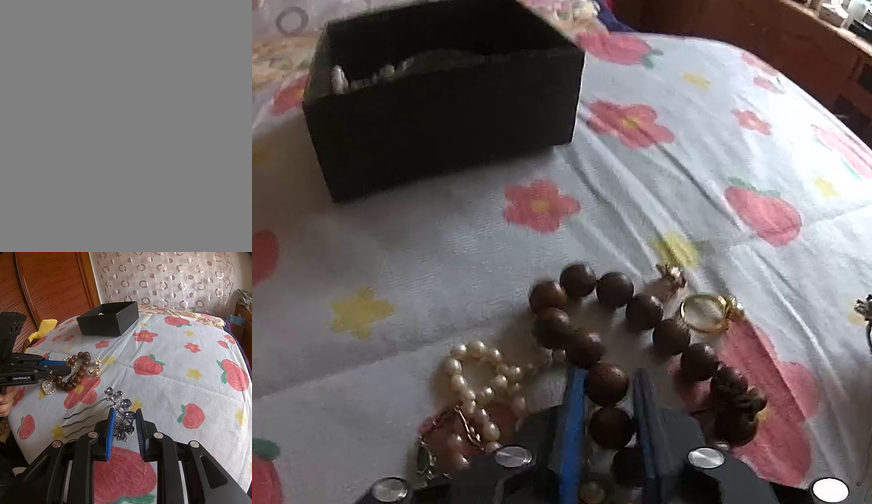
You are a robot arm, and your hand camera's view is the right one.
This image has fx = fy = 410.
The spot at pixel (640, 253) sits 17 cm from the camera.
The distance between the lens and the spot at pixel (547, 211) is 18 cm.
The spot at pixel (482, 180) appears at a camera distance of 19 cm.
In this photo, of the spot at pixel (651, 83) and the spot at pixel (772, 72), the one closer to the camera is the spot at pixel (651, 83).
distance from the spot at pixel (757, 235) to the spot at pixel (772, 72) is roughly 29 cm
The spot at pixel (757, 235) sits 19 cm from the camera.
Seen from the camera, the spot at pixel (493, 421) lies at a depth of 12 cm.
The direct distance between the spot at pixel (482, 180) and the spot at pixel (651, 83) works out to 17 cm.
